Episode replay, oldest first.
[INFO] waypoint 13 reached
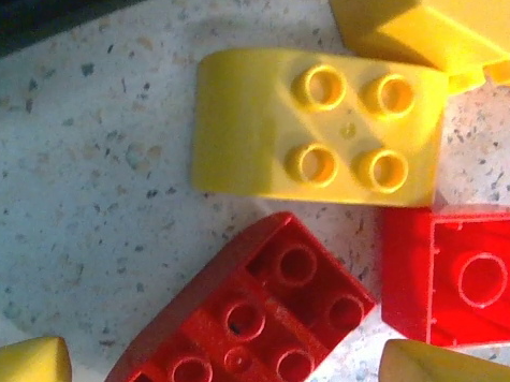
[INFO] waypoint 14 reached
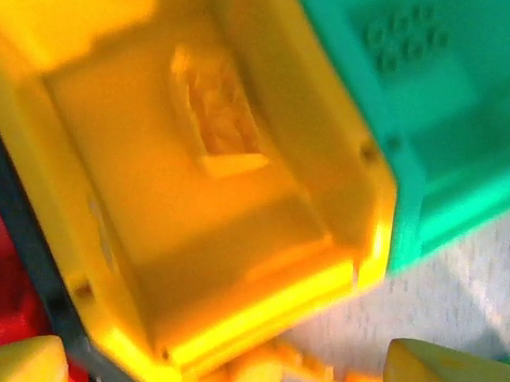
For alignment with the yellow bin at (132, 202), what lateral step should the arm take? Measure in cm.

My estimate is 4.9 cm to the left.

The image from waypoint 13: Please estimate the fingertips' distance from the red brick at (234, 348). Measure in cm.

My estimate: 0.4 cm.

